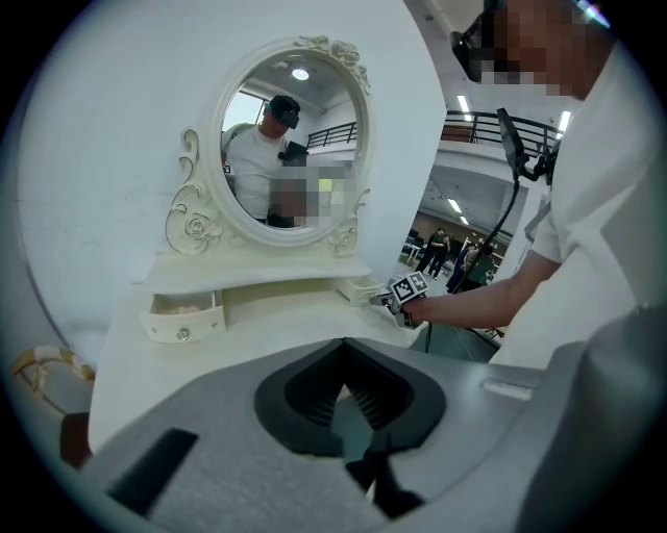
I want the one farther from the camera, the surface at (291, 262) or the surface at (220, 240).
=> The surface at (291, 262).
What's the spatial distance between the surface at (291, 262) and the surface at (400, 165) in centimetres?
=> 77.5 centimetres.
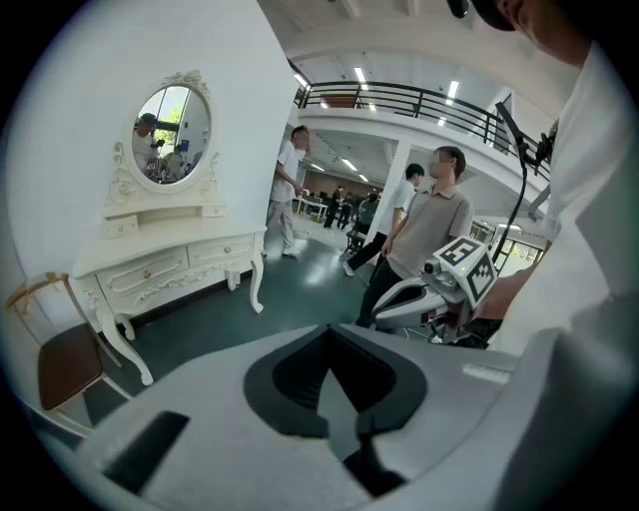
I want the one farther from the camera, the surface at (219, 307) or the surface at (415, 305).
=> The surface at (219, 307).
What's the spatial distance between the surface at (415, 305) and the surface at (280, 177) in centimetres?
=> 183.8 centimetres.
